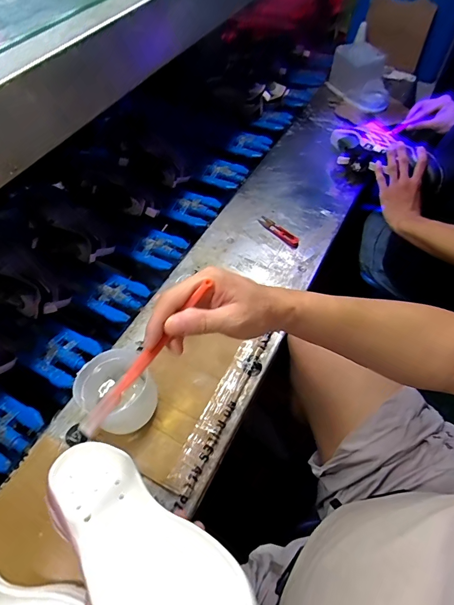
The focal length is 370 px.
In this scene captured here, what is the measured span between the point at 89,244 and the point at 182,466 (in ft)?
1.403

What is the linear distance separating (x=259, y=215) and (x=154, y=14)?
0.388 metres

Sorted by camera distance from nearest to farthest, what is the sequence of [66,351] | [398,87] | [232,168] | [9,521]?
[9,521] < [66,351] < [232,168] < [398,87]

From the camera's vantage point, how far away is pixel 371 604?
30.5 cm

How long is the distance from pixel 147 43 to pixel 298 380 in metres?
0.518

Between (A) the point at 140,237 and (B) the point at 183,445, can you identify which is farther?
(A) the point at 140,237

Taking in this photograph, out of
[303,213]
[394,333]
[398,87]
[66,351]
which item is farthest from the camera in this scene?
[398,87]

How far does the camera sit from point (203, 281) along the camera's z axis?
32.4cm

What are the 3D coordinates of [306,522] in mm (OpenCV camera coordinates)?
(213, 588, 979)

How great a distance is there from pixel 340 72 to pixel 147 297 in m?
0.823

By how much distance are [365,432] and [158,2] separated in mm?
618

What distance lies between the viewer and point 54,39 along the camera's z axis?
0.361 m

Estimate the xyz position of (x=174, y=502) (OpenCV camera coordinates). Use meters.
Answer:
(-0.066, 0.252, 0.462)

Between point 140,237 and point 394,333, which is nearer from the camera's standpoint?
point 394,333

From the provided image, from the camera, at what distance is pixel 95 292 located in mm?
702

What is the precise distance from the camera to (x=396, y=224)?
721 millimetres

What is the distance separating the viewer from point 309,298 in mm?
364

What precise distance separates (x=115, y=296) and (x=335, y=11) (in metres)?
1.195

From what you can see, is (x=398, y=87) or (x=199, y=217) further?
(x=398, y=87)

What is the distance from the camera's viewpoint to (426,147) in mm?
720

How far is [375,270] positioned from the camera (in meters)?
0.880

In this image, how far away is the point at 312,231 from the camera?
73.2 centimetres

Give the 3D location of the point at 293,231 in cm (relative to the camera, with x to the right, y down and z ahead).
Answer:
(13.3, -14.2, 73.0)
